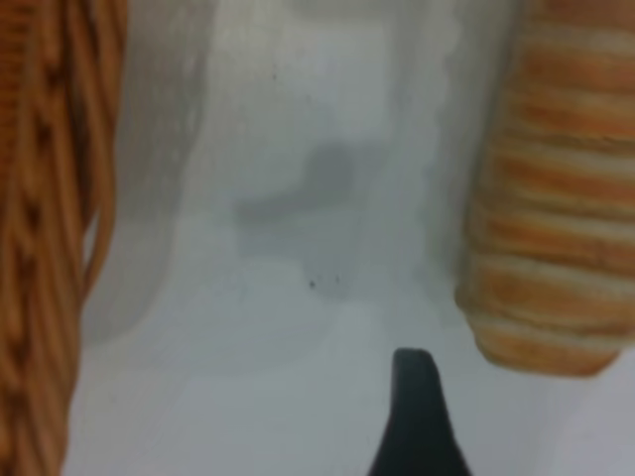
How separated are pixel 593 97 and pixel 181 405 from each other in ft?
0.58

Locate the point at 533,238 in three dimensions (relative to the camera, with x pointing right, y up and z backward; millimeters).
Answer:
(66, 1, -181)

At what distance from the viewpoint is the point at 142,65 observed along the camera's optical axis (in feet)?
0.63

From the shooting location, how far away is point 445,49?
0.20 metres

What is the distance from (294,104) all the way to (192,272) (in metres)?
0.07

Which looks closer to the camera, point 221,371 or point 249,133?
point 249,133

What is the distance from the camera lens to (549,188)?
17.6cm

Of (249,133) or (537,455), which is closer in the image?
(249,133)

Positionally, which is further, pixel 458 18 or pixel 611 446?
pixel 611 446

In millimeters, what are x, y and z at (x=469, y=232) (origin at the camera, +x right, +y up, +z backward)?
(52, 3, -200)

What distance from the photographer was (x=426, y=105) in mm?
202

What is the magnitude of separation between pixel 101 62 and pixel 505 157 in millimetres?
121

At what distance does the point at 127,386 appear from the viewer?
8.96 inches

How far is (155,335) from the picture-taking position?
0.727 feet

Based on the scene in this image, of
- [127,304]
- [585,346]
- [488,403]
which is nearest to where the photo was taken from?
[585,346]

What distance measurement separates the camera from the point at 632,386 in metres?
0.24

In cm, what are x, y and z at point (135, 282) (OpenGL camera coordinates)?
(-6.3, -1.4, -21.4)

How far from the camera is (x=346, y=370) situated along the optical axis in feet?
0.76

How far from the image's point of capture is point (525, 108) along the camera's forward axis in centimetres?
17.6

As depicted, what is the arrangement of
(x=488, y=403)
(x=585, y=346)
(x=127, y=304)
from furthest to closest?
(x=488, y=403) > (x=127, y=304) > (x=585, y=346)

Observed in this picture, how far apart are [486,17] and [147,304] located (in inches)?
5.94

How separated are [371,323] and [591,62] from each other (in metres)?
0.11

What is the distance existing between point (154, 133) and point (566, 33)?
0.13 m
